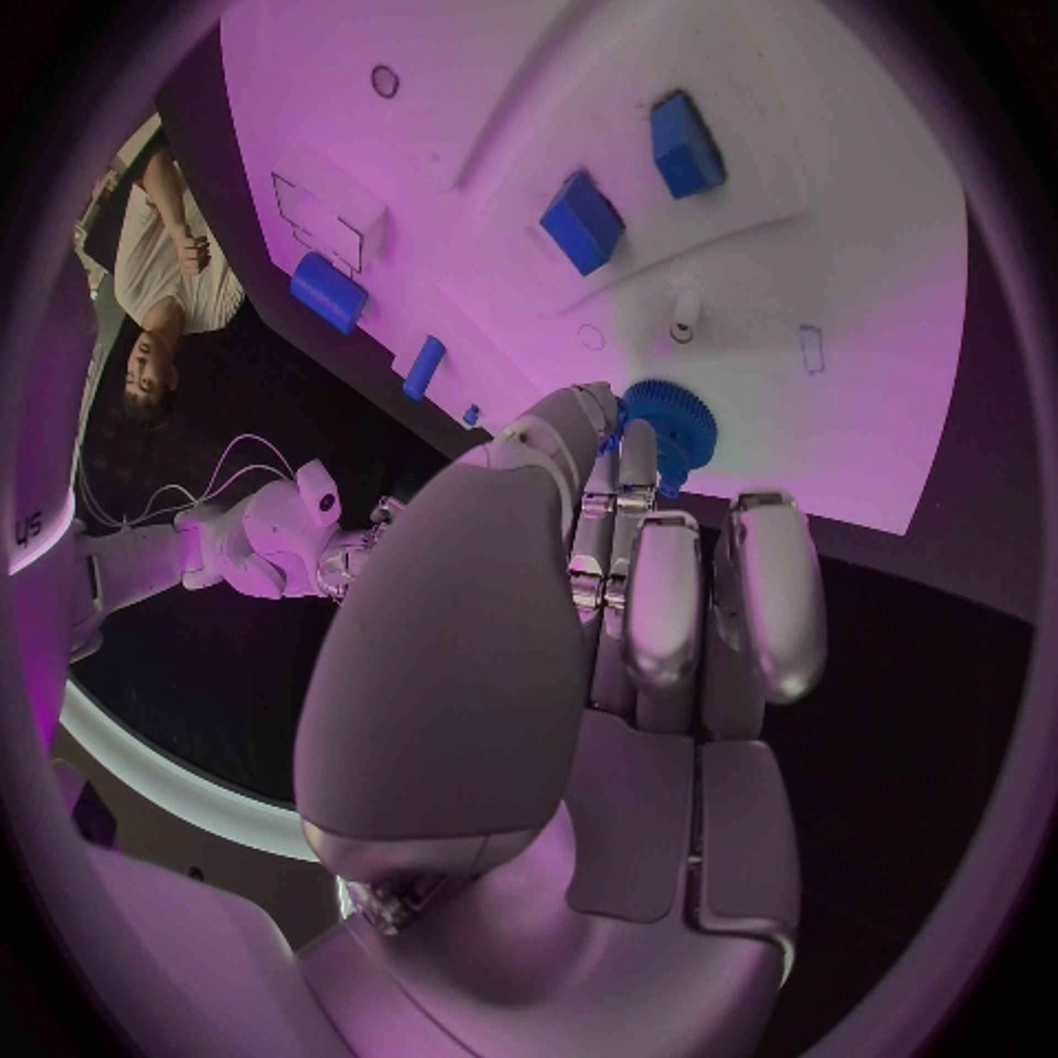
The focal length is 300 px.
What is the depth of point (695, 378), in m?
0.124
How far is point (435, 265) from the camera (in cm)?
14.0
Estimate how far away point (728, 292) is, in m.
0.079
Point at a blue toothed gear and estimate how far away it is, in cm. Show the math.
Pixel: (684, 428)
Edge pixels: (655, 380), (692, 467)
Size in pixels = √((692 − 655)² + (467 − 380)²) = 95 px
True size ≈ 4.6 cm
Distance from the camera = focal length × true size ÷ size in pixels = 300 × 4.6 ÷ 95 = 14.5 cm
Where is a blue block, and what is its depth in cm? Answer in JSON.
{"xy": [578, 219], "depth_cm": 6.7}
